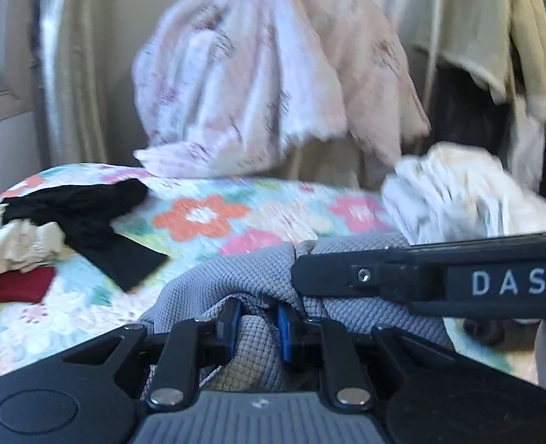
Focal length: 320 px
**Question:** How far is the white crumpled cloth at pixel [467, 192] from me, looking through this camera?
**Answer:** approx. 48.8 cm

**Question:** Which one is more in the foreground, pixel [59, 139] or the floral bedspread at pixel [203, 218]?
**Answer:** the floral bedspread at pixel [203, 218]

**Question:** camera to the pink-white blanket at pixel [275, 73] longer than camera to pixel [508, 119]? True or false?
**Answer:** false

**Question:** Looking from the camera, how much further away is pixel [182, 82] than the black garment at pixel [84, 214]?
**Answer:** approx. 33.5 cm

